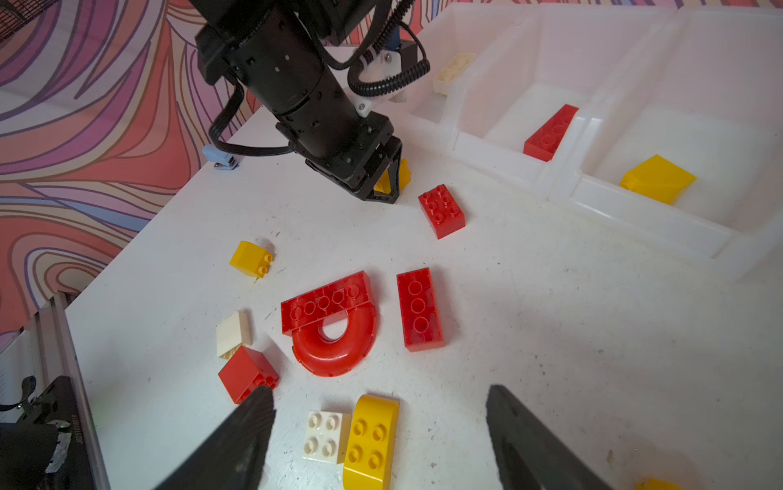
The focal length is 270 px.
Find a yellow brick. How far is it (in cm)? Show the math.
Location: (373, 429)
Endpoints: (348, 441), (393, 446)
Size in the image = √((393 - 348)² + (446 - 441)²) = 45 px
Physical size ≈ 3.6 cm
Distance from the camera = focal length · physical size / size in the image = 270 · 3.6 / 45 = 21.6 cm
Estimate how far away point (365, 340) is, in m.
0.261
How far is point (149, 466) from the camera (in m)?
0.279
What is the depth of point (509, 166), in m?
0.267
